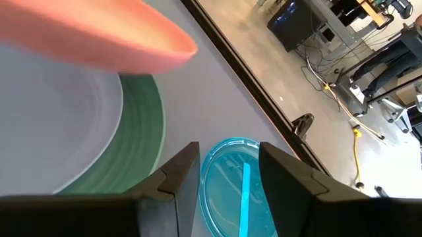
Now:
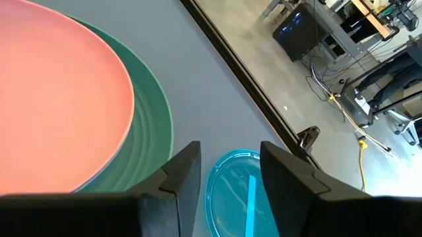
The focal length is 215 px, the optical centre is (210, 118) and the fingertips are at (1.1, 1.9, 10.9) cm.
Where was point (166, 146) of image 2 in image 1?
[158, 136]
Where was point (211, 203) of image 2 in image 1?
[205, 186]
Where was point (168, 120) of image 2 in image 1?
[159, 111]
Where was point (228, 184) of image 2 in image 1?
[222, 171]
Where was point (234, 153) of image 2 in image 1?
[228, 140]
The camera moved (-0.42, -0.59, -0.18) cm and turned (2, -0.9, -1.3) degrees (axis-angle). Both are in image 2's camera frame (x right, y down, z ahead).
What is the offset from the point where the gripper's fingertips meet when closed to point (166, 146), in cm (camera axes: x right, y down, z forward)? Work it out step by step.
In image 1: (158, 136)
Lens distortion: small
Without the rotation = (158, 136) rotated by (-2, 0.9, 1.3) degrees = (161, 142)
Parallax in x = 161 - 166 = -5 px, too small to triangulate
Depth by eye ≈ 23.1 cm
Right of the camera = (x - centre x) * depth / focal length = (166 - 210) * 23.1 / 215 = -4.7 cm
Down from the camera = (y - centre y) * depth / focal length = (146 - 118) * 23.1 / 215 = 3.0 cm
From the fingertips = (right, down, depth) - fingertips = (-4.7, 3.0, 23.1) - (1.1, 1.9, 10.9) = (-5.8, 1.1, 12.2) cm
Between the fingers? no
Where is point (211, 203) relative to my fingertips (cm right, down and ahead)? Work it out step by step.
In image 1: (205, 186)
Lens distortion: small
Without the rotation = (205, 186) rotated by (-2, 0.9, 1.3) degrees = (207, 194)
Parallax in y = 194 - 203 = -9 px, too small to triangulate
Depth by eye ≈ 25.7 cm
Right of the camera = (x - centre x) * depth / focal length = (211 - 210) * 25.7 / 215 = 0.1 cm
Down from the camera = (y - centre y) * depth / focal length = (203 - 118) * 25.7 / 215 = 10.2 cm
From the fingertips = (right, down, depth) - fingertips = (0.1, 10.2, 25.7) - (1.1, 1.9, 10.9) = (-1.0, 8.3, 14.8) cm
Between the fingers? no
